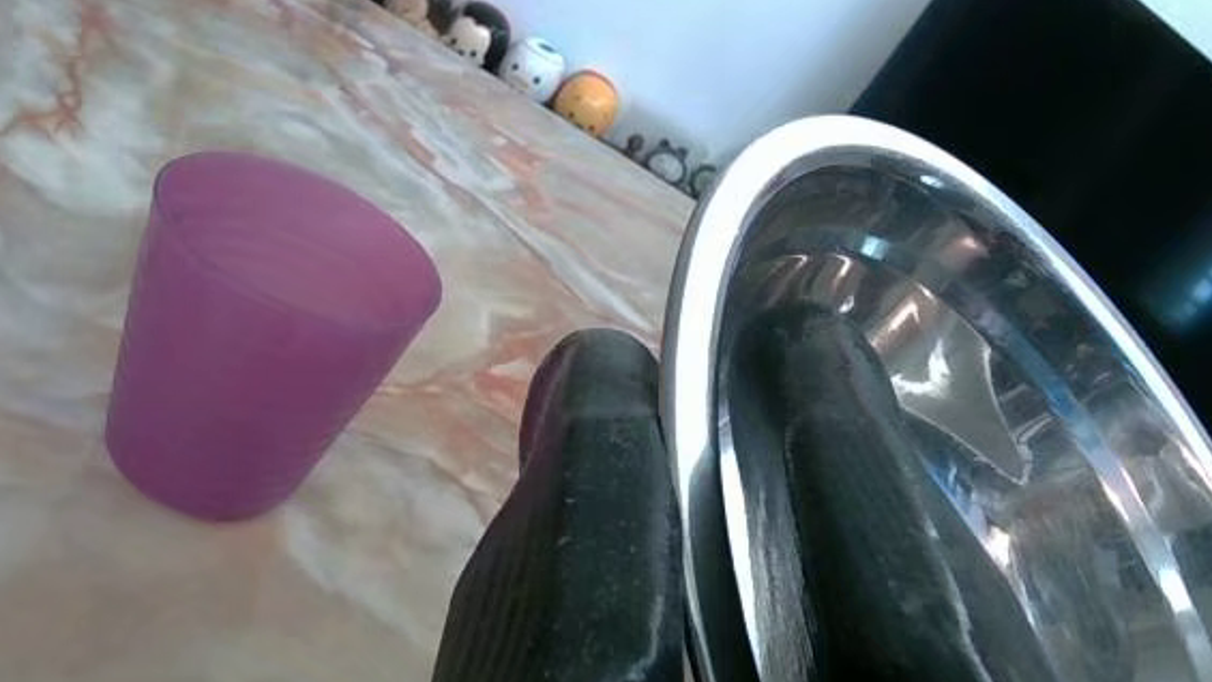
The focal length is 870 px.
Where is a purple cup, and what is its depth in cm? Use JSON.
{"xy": [275, 382], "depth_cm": 21.1}
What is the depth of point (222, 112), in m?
0.439
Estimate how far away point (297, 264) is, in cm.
22.4
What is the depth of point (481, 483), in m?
0.319
